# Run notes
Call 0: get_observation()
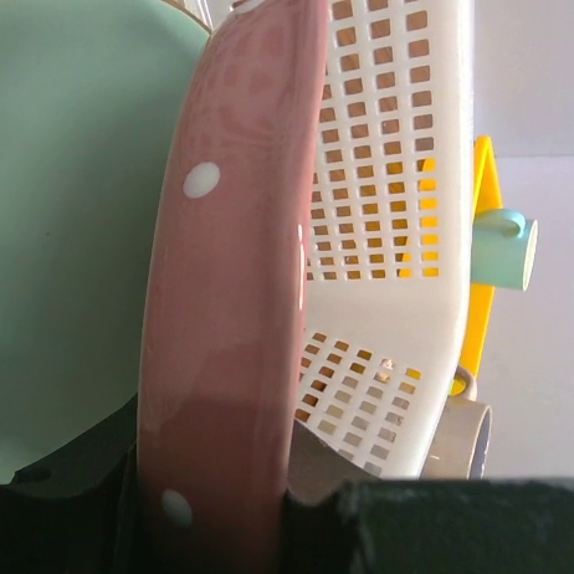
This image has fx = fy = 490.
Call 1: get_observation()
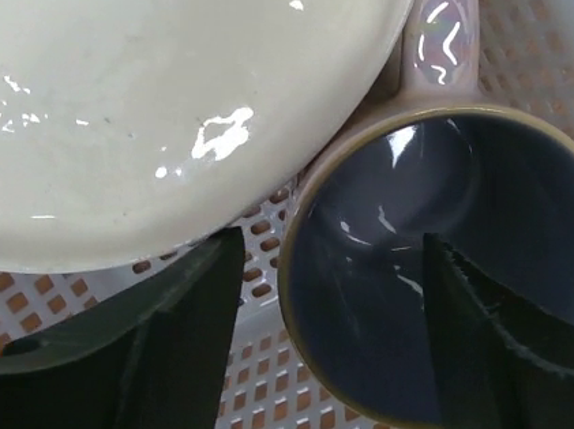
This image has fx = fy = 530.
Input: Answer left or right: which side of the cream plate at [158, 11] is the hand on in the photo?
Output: Right.
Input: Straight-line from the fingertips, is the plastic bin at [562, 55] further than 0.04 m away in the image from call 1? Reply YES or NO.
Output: YES.
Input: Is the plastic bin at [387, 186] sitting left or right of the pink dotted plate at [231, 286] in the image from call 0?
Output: Right.
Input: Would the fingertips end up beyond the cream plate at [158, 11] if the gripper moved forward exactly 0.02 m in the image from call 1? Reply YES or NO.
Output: NO.
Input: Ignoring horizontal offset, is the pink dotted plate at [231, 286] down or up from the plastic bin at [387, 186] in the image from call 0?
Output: Down.
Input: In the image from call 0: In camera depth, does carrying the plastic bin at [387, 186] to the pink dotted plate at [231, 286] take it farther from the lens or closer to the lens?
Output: Closer.
